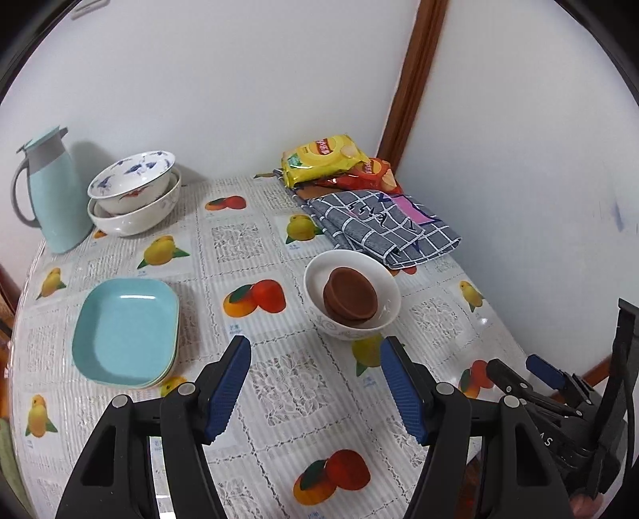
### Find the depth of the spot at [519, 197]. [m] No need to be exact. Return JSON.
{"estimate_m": 0.38}

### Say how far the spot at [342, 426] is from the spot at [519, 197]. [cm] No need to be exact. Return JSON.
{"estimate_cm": 56}

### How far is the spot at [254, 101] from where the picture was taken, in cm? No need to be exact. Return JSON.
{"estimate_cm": 43}

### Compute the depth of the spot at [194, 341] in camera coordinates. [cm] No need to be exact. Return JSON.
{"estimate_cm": 26}

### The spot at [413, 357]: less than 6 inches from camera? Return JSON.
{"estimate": false}

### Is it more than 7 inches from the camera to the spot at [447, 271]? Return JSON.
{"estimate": true}

